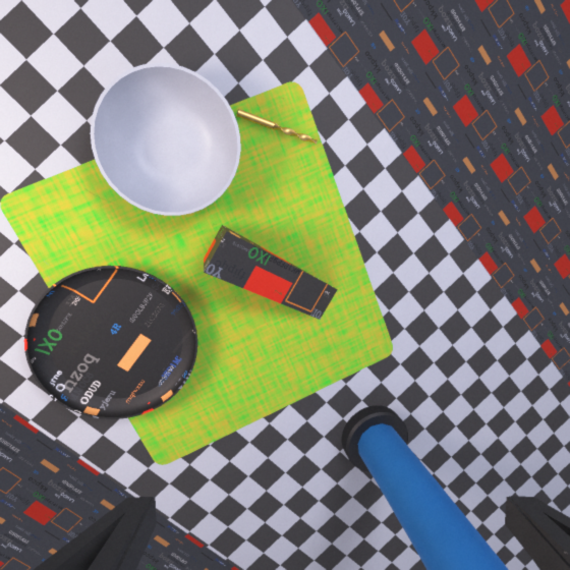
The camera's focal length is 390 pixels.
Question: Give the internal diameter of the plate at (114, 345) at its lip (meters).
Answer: 0.172

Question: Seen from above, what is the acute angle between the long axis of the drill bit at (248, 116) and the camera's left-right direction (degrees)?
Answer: 18

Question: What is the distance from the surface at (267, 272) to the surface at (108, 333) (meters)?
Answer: 0.193

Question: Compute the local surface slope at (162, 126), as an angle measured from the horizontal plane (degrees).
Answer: 0

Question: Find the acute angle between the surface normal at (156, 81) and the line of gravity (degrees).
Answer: 60

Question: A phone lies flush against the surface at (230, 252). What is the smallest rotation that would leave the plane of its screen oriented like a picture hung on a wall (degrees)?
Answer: 62

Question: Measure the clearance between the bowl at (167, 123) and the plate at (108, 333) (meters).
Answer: 0.068

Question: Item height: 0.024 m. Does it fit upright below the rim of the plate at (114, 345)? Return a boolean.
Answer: False

